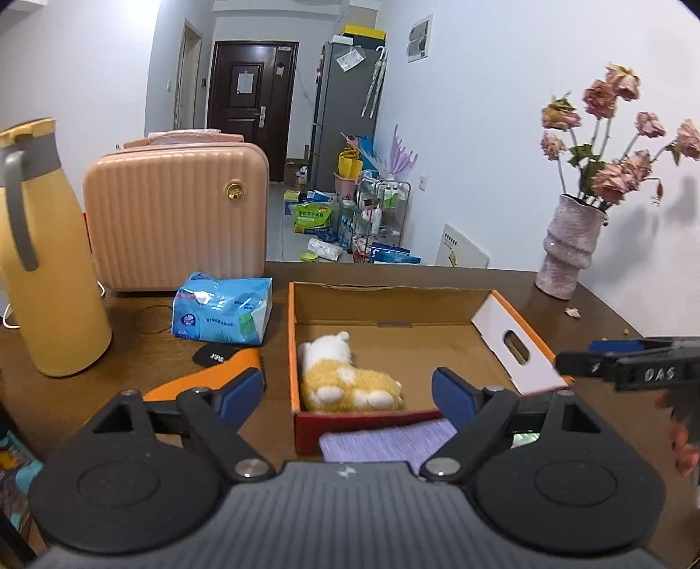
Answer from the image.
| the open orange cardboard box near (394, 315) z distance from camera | 0.489 metres |
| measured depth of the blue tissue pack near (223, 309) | 0.397 metres |
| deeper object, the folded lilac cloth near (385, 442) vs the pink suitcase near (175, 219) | the pink suitcase |
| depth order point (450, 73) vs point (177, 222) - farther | point (450, 73) |
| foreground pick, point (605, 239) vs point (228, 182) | point (228, 182) |
